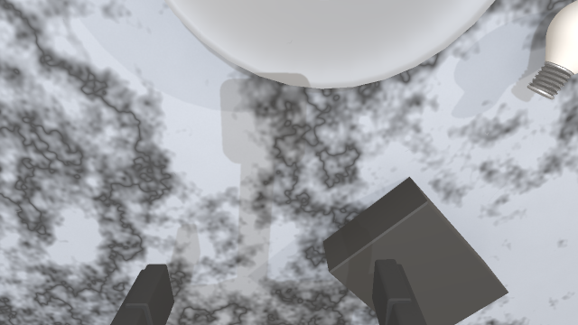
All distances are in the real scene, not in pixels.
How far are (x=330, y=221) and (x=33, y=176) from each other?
153mm

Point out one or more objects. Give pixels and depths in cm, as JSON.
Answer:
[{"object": "box", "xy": [421, 253], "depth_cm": 17.4}, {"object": "bulb", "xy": [559, 53], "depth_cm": 14.5}]

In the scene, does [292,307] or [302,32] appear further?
[292,307]

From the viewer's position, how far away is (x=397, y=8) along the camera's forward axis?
0.469ft

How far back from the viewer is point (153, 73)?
16.1 cm

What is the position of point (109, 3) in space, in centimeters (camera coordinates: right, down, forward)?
(-7.4, -6.6, 14.8)

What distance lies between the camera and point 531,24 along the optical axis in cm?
15.7

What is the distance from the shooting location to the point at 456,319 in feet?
0.635

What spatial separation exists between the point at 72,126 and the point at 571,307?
306 millimetres

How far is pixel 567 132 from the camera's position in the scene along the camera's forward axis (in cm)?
17.8

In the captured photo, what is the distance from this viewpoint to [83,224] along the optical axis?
192 mm

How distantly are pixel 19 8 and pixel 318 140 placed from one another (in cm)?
13.8

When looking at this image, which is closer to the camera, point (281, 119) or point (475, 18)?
point (475, 18)

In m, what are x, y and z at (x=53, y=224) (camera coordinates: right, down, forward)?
(-0.125, 0.033, 0.192)

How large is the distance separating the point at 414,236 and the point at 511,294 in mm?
105

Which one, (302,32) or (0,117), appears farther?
(0,117)

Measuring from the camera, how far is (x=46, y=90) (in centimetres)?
16.2

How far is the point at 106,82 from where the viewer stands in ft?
0.531
